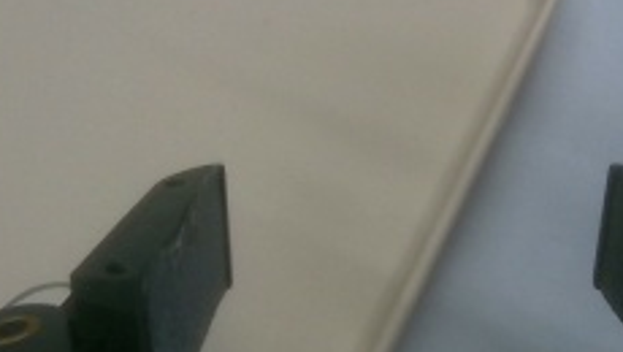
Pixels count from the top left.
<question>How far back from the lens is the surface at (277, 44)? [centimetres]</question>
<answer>17.9 cm</answer>
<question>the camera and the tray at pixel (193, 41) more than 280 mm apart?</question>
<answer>No</answer>
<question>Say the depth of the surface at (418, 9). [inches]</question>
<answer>7.0 in</answer>
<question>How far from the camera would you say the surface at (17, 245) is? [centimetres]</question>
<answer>15.8 cm</answer>
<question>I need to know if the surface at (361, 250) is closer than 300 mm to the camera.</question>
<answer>Yes</answer>
